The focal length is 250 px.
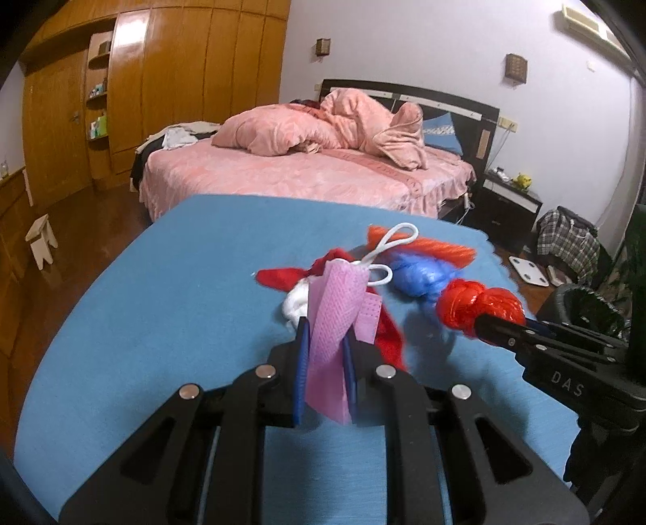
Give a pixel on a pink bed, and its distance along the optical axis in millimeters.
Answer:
(291, 173), 718 millimeters

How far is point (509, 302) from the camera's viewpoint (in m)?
0.143

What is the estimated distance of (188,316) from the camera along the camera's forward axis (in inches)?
7.98

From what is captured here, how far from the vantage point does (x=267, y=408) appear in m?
0.064

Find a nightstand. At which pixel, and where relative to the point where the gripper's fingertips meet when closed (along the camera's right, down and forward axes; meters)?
(508,202), offset (1.312, -0.486, 1.245)

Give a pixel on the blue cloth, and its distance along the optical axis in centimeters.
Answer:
[161,306], 20.5 centimeters

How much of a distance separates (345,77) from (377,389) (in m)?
3.006

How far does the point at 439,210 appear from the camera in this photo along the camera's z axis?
1.179 m

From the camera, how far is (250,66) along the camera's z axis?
2.323 metres

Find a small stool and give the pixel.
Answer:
(40, 238)

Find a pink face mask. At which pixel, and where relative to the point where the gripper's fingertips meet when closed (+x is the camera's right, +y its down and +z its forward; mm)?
(336, 311), offset (5, -15, -27)

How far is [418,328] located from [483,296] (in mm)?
79

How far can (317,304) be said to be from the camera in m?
0.109

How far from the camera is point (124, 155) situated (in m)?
1.803

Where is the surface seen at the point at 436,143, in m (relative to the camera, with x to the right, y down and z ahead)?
(0.864, -0.947, 1.621)

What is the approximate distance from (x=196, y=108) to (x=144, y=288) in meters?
3.000

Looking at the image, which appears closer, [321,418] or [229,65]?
[321,418]

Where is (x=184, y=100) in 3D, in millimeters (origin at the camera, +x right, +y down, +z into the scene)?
(-1584, -1866, 2013)

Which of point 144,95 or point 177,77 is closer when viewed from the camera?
point 144,95

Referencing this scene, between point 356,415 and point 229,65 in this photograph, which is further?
point 229,65

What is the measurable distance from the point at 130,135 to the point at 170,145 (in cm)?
155.7

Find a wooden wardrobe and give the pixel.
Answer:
(161, 80)

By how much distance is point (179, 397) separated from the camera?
0.058m
